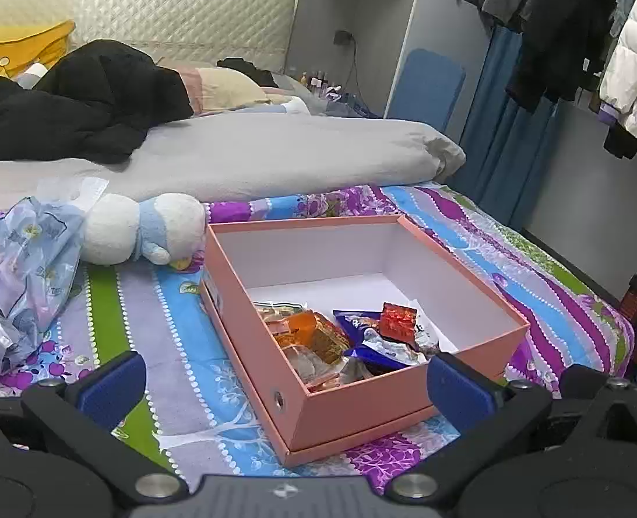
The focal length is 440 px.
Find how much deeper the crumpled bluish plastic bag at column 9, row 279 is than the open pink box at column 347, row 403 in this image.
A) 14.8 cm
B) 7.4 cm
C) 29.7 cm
B)
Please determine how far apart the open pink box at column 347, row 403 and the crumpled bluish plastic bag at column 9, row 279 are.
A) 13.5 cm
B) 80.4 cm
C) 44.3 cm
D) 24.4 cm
C)
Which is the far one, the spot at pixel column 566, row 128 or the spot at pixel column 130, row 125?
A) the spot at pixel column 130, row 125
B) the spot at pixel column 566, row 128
B)
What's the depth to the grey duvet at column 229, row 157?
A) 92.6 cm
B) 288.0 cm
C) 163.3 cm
A)
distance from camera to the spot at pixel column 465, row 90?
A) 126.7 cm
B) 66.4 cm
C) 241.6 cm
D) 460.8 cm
C)
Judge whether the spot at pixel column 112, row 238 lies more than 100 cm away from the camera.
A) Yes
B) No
B)
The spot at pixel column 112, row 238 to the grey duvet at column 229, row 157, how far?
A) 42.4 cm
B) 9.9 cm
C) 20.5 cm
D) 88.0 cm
A)
